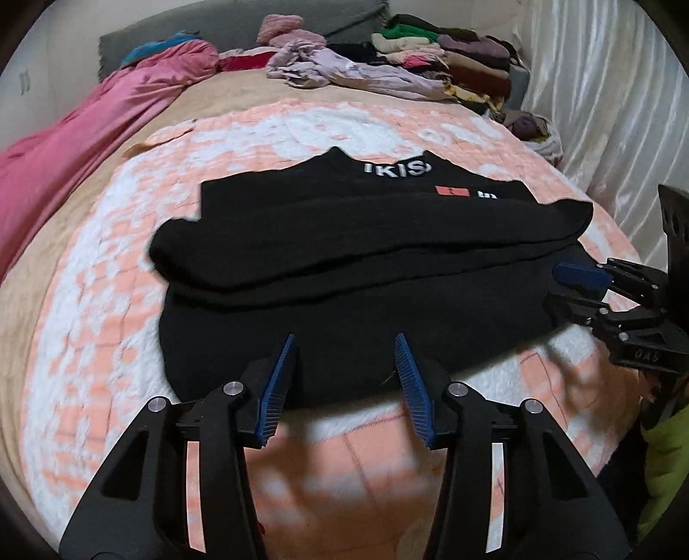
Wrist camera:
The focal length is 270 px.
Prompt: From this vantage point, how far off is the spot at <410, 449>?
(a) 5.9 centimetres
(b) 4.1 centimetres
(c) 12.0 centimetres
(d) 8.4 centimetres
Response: c

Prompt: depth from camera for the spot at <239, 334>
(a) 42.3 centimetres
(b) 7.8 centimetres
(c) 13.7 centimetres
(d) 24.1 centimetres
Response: c

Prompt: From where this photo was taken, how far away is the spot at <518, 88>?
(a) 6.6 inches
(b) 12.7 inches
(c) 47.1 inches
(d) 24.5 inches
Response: c

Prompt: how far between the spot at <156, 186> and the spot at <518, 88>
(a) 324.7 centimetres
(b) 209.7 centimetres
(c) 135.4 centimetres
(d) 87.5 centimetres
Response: b

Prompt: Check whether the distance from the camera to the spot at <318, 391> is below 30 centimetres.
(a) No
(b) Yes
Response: b

